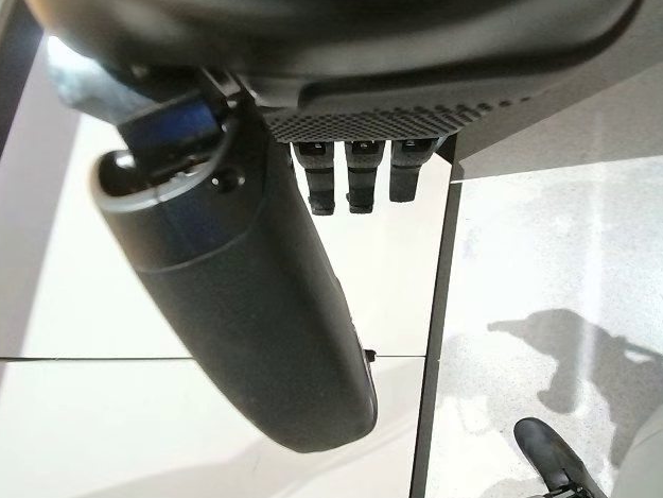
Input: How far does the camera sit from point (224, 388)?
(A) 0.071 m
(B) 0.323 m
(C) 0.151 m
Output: (A) 0.071 m
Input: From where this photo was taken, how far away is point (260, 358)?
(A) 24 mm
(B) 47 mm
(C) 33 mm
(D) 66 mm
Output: (D) 66 mm
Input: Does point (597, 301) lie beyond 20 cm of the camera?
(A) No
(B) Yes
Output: (B) Yes
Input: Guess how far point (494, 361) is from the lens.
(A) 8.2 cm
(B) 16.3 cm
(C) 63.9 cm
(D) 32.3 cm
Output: (C) 63.9 cm
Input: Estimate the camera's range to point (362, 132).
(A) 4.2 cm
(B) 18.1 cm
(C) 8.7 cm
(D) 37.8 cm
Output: (C) 8.7 cm
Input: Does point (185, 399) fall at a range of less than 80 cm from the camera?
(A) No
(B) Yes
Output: (B) Yes
